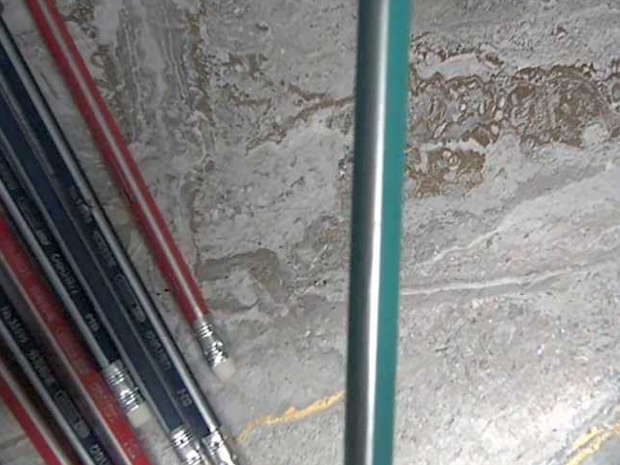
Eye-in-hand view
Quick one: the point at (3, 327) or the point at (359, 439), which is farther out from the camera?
The point at (3, 327)

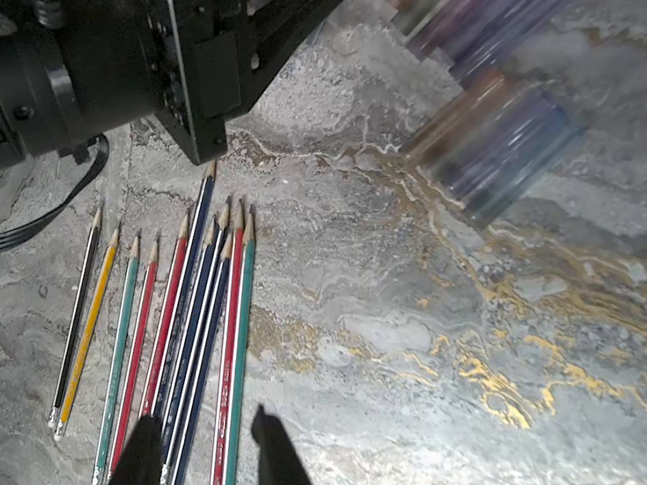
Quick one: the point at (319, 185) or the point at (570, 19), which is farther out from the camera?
The point at (319, 185)

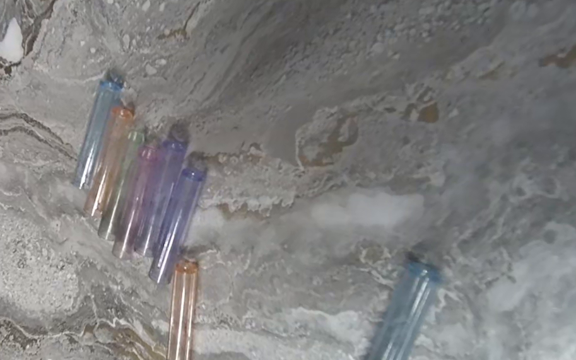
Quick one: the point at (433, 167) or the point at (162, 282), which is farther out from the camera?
The point at (162, 282)

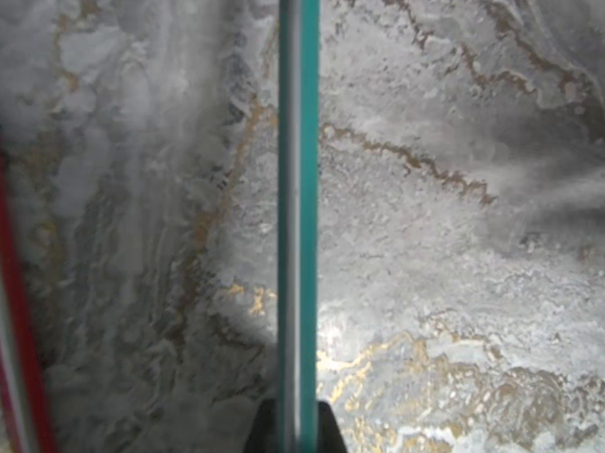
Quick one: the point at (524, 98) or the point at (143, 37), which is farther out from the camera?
The point at (524, 98)

